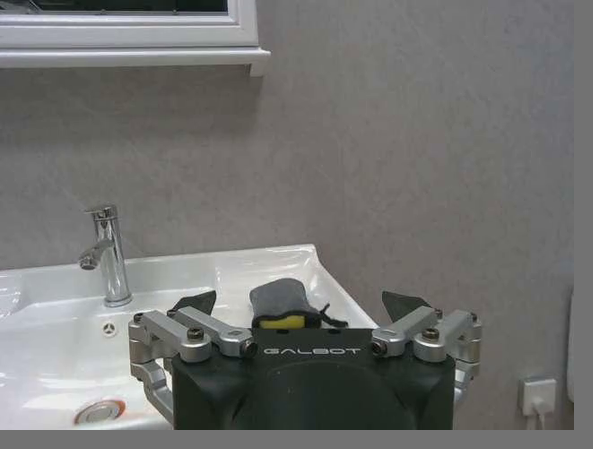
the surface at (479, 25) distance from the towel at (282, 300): 76cm
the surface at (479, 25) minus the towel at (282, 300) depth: 26cm
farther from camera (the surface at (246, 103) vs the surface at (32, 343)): the surface at (246, 103)
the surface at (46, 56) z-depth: 56cm
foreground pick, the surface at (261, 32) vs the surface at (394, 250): the surface at (261, 32)
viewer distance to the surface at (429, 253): 84cm
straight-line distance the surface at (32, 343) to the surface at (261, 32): 73cm
